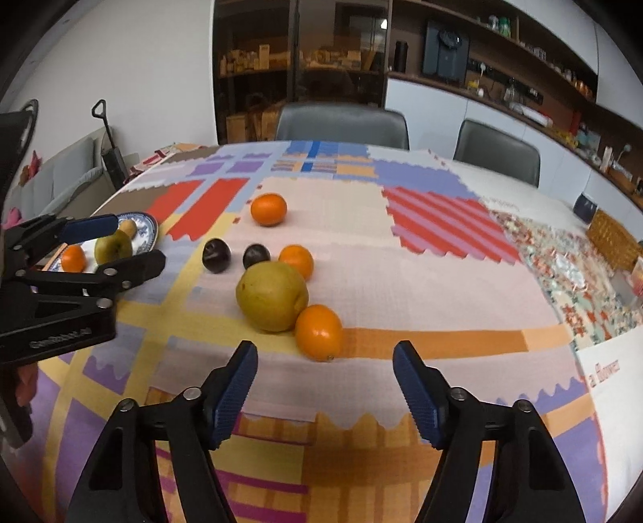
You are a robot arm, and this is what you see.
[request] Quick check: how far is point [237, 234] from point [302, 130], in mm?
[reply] ~478mm
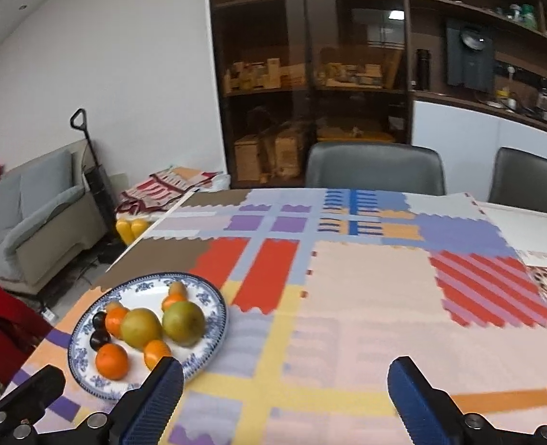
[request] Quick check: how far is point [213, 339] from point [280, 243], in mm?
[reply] ~229mm
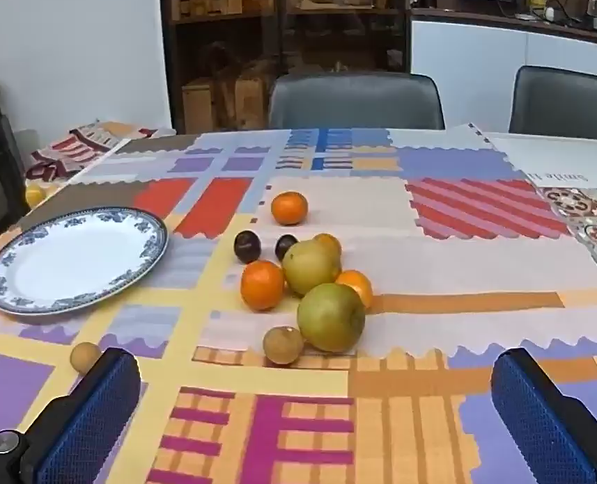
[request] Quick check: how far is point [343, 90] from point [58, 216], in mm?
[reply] ~613mm
